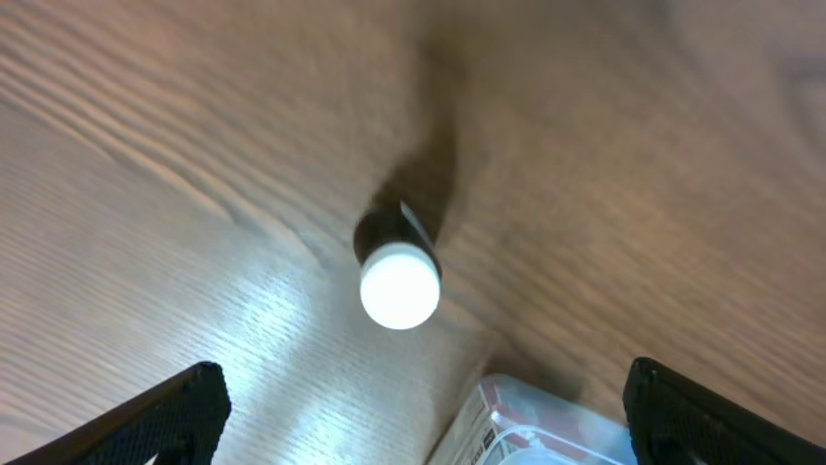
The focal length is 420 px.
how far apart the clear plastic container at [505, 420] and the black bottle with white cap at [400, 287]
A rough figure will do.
136 mm
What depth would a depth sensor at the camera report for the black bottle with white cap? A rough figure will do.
152 mm
